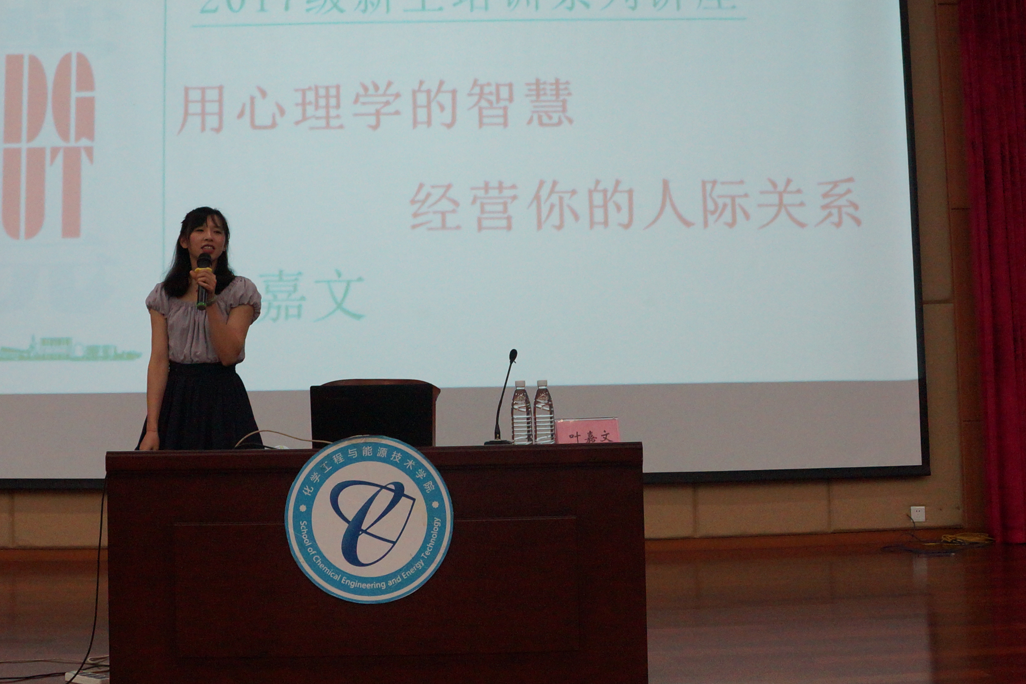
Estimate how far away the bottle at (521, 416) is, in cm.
458.8
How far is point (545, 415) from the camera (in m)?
4.556
